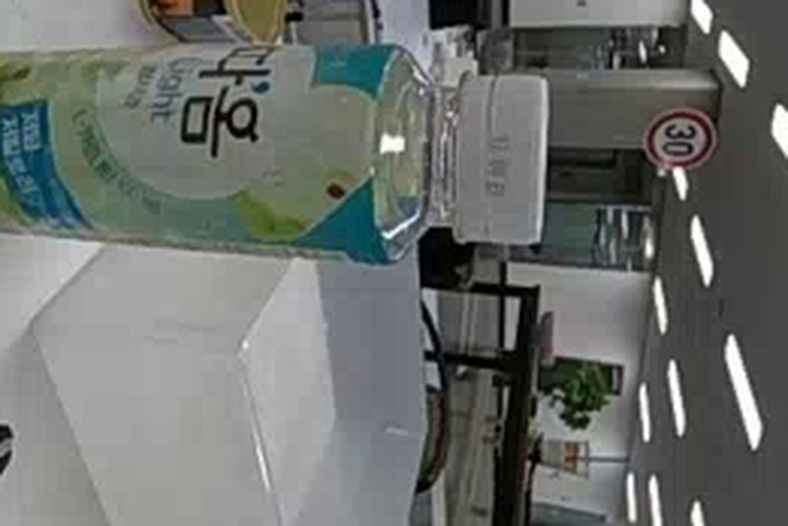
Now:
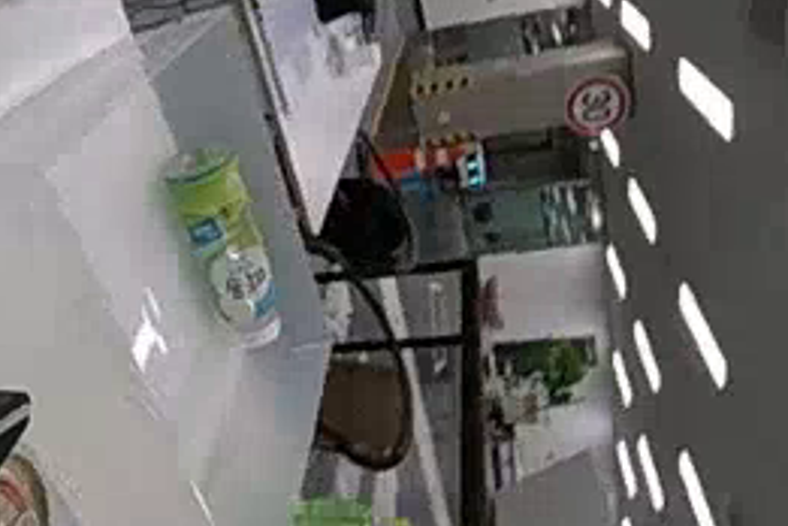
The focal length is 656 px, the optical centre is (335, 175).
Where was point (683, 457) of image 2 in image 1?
[695, 507]
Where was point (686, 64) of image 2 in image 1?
[782, 112]
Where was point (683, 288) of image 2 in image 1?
[731, 339]
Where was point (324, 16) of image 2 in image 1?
[435, 25]
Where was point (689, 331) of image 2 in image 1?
[730, 383]
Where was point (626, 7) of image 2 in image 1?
[725, 38]
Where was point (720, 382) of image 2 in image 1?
[754, 443]
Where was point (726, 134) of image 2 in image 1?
out of view
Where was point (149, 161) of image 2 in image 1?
hidden
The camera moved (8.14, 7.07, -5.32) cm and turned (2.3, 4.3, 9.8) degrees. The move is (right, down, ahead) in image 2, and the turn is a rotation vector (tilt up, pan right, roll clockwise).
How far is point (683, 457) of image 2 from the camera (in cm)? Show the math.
Same point in image 1: (695, 507)
Lens distortion: small
Without the rotation = (695, 507) rotated by (-2.3, -4.3, -9.8) degrees = (691, 465)
Shift in x = 691 - 683 = 8 px, too small to triangulate
Depth: about 717.3 cm
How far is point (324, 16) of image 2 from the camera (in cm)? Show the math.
Same point in image 1: (435, 25)
Lens distortion: small
Without the rotation = (435, 25) rotated by (-2.3, -4.3, -9.8) degrees = (360, 43)
Shift in x = 360 - 324 = 36 px
Pixels from centre = 360 - 335 = 25 px
Depth = (focal length * move right - pixels from centre * move ahead) / shift = (656 * 8.14 - 25 * (-5.32)) / 36 = (5339.84 - (-133)) / 36 = 5472.84 / 36 = 152.0 cm
